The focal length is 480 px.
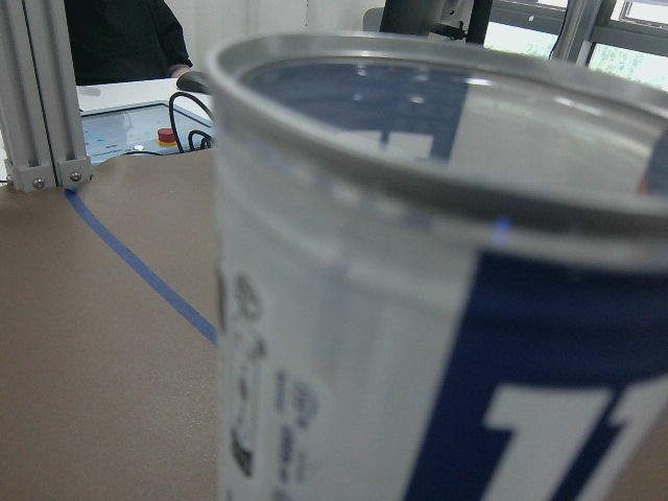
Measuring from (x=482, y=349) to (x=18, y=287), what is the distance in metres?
0.348

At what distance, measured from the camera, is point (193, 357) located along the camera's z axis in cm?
30.5

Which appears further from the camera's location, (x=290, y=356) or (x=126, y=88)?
(x=126, y=88)

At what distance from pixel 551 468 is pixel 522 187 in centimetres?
7.6

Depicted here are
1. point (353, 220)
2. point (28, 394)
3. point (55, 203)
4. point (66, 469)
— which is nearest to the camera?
point (353, 220)

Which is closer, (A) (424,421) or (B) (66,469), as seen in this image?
(A) (424,421)

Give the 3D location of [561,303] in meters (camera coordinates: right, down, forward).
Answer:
(0.050, 0.011, 0.107)

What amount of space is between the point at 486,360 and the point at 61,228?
0.406 meters

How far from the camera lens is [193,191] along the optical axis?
0.495 metres

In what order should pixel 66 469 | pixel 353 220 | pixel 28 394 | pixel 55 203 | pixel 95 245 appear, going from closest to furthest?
pixel 353 220 < pixel 66 469 < pixel 28 394 < pixel 95 245 < pixel 55 203

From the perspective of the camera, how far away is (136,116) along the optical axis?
883mm

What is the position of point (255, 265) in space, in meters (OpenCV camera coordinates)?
(-0.019, 0.003, 0.116)

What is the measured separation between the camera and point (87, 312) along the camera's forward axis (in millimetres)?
328

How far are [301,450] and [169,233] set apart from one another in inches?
13.54

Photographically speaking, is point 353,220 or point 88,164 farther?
point 88,164

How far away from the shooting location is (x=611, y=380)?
0.124m

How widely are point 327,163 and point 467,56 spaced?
13.4 centimetres

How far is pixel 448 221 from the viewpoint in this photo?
0.105m

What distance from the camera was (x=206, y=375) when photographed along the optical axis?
294mm

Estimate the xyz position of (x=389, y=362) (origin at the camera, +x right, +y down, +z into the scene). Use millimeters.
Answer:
(12, 24, 104)

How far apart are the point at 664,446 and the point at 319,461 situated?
0.896 ft

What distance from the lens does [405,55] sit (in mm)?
207

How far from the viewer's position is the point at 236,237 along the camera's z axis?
0.381 ft
